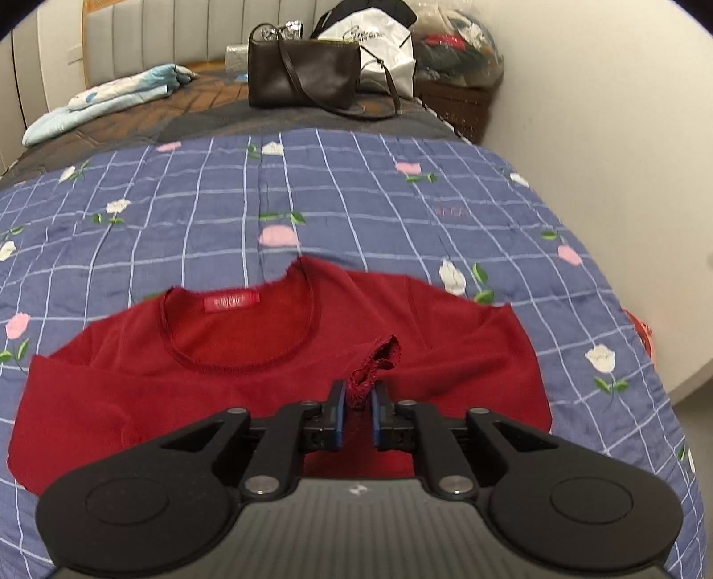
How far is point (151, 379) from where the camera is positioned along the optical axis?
243 millimetres

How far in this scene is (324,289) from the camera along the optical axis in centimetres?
32.4

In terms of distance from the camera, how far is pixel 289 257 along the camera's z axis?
1.152 ft

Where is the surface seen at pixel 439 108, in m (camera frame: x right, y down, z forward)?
(0.419, -1.037, 1.451)

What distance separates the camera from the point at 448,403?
10.45 inches

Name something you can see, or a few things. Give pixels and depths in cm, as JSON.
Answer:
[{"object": "brown handbag", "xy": [303, 76], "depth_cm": 70.0}, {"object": "white bag", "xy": [383, 45], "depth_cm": 82.6}, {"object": "blue checked quilt", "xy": [357, 187], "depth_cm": 45.5}]

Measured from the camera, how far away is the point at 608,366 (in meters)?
0.316

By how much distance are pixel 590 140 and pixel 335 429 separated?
4.992ft

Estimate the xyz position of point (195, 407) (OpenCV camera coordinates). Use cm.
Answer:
(-13.3, 8.1, 23.8)

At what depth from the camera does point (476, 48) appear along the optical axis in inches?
45.15

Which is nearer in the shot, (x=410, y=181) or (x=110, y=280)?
(x=110, y=280)

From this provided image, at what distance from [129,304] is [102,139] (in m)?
0.751

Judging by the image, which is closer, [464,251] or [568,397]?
[568,397]

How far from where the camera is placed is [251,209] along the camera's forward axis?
39.7 cm

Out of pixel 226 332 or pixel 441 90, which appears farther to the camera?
pixel 441 90

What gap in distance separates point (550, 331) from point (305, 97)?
78.0 centimetres

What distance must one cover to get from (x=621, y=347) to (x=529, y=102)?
1530 mm

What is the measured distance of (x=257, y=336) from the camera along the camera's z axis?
29.1cm
